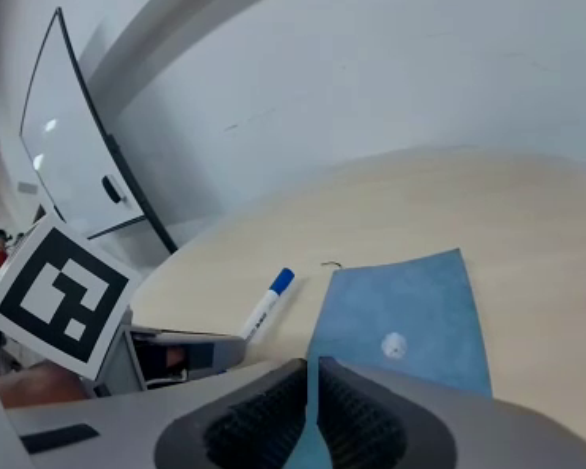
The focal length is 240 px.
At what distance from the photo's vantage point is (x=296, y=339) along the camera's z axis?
9.47 inches

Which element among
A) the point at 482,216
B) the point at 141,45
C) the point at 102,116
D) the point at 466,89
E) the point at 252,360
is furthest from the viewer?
the point at 102,116

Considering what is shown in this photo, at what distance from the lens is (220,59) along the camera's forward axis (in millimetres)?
725

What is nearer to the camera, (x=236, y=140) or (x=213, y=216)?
(x=236, y=140)

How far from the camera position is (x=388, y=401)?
2.45 inches

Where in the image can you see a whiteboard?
(79, 148)

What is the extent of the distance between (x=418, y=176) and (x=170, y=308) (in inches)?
21.71

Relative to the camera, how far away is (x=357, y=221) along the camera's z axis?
0.400 metres

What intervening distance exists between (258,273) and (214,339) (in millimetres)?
207

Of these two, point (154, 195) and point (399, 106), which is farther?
point (154, 195)

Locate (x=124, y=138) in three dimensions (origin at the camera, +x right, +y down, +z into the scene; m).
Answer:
(-0.928, -0.522, 1.128)

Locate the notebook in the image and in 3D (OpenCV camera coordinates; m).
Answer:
[410,317], at (0.105, 0.075, 0.192)

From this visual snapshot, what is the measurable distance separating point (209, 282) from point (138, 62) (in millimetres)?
1086

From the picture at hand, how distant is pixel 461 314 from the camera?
169mm

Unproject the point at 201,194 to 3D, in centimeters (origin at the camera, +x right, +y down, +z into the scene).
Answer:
(-44.0, -19.5, 111.9)

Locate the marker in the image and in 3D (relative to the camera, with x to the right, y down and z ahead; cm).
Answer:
[271,297], at (-2.8, 8.0, 29.9)

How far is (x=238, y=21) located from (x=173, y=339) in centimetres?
91.4

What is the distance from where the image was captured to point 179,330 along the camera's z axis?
33.0 centimetres

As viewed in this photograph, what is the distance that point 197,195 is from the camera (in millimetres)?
1135

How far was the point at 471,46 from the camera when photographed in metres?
0.441
